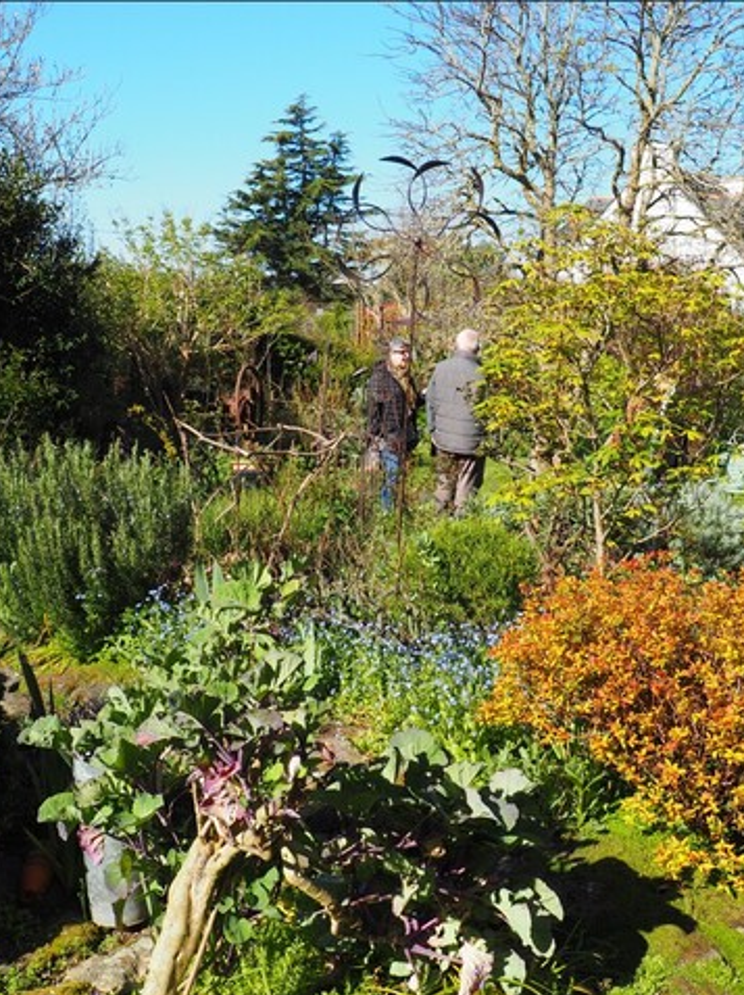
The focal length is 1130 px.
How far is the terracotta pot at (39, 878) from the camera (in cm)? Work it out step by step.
Edge pixels: (36, 851), (36, 899)
True size: about 15.9 cm
Size in pixels = 899 - 851 = 48 px
Distance from the camera = focal length * true size / size in pixels = 1130 * 15.9 / 48 = 374.3 cm
